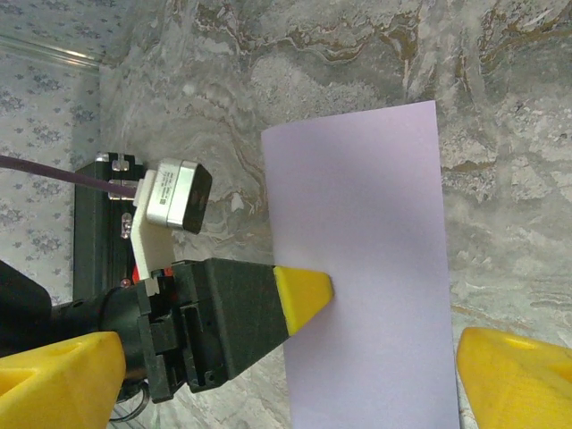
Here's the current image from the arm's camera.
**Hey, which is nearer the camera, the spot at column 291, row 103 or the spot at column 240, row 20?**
the spot at column 291, row 103

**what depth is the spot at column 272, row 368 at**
29.2 centimeters

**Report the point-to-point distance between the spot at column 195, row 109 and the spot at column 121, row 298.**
27.2 centimeters

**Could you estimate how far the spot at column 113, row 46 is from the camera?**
69.4 centimeters

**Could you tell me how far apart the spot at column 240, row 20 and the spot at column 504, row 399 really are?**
35.9 centimeters

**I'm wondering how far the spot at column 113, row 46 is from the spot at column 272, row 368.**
70.2 centimeters

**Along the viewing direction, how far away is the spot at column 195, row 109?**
40.9 centimeters

